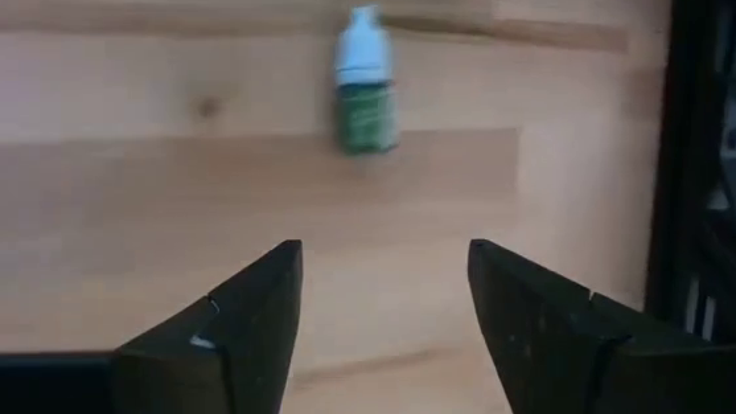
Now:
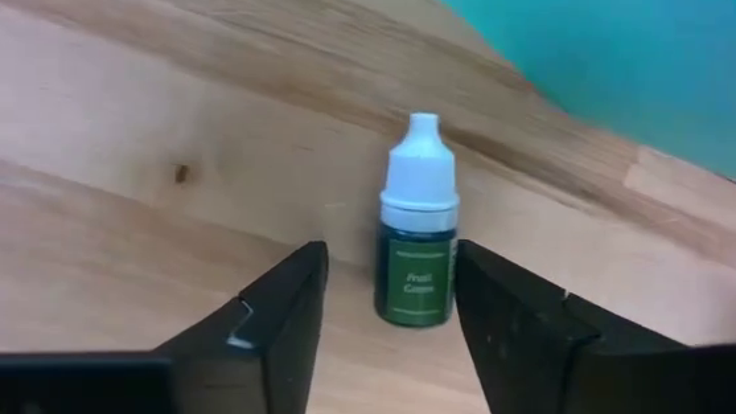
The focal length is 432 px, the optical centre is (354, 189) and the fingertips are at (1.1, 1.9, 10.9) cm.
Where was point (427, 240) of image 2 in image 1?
[369, 86]
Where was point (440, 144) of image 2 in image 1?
[372, 23]
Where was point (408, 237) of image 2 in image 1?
[355, 88]
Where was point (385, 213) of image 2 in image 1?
[337, 77]
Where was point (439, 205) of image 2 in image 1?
[375, 63]
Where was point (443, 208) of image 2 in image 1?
[379, 64]
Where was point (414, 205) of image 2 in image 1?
[356, 65]
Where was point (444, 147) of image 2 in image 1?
[375, 24]
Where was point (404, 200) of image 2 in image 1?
[350, 63]
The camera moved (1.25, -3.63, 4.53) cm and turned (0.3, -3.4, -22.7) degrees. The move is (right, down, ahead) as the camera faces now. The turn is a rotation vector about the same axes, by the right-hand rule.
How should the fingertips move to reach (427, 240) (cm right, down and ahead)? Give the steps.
Same point in image 1: (369, 86)
Lens distortion: small
Without the rotation = (369, 86) rotated by (-0.3, 3.4, 22.7) degrees = (432, 107)
Parallax in y = 107 - 240 = -133 px
Pixels from centre = 107 - 189 = -82 px
Depth = (focal length · move down - pixels from centre · move ahead) / parallax = (432 · (-3.63) - (-82) · 4.53) / (-133) = (-1568.16 - (-371.46)) / (-133) = -1196.7 / (-133) = 9.0 cm
Right of the camera = (x - centre x) · depth / focal length = (427 - 354) · 9.0 / 432 = 1.5 cm
Down from the camera = (y - centre y) · depth / focal length = (240 - 189) · 9.0 / 432 = 1.1 cm
From the fingertips = (right, down, depth) - fingertips = (1.5, 1.1, 9.0) - (1.1, 1.9, 10.9) = (0.4, -0.8, -1.9) cm
Between the fingers? maybe
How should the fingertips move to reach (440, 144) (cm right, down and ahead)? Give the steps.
Same point in image 1: (372, 23)
Lens distortion: small
Without the rotation = (372, 23) rotated by (-0.3, 3.4, 22.7) degrees = (460, 49)
Parallax in y = 49 - 144 = -95 px
Pixels from centre = 49 - 189 = -140 px
Depth = (focal length · move down - pixels from centre · move ahead) / parallax = (432 · (-3.63) - (-140) · 4.53) / (-95) = (-1568.16 - (-634.2)) / (-95) = -933.96 / (-95) = 9.8 cm
Right of the camera = (x - centre x) · depth / focal length = (440 - 354) · 9.8 / 432 = 2.0 cm
Down from the camera = (y - centre y) · depth / focal length = (144 - 189) · 9.8 / 432 = -1.0 cm
From the fingertips = (right, down, depth) - fingertips = (2.0, -1.0, 9.8) - (1.1, 1.9, 10.9) = (0.9, -2.9, -1.1) cm
Between the fingers? no
